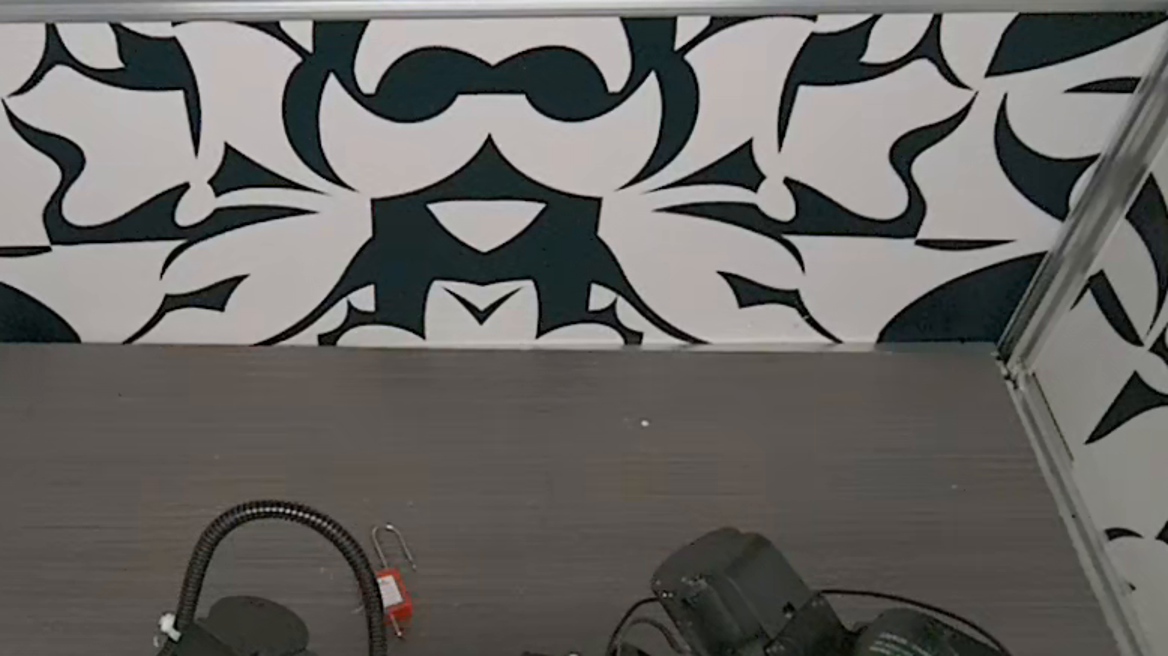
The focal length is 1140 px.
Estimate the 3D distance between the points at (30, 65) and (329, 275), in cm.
35.5
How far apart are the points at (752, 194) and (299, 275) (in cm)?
47.5
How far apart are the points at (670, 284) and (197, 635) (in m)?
0.797
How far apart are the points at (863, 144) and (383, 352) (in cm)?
54.1
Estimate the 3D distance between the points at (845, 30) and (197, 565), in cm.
78.0
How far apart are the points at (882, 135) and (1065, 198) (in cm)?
21.7
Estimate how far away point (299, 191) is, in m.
1.152
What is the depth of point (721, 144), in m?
1.101
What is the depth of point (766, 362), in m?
1.255
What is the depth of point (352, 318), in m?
1.258
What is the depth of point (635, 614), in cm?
63.9
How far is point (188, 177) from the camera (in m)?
1.124
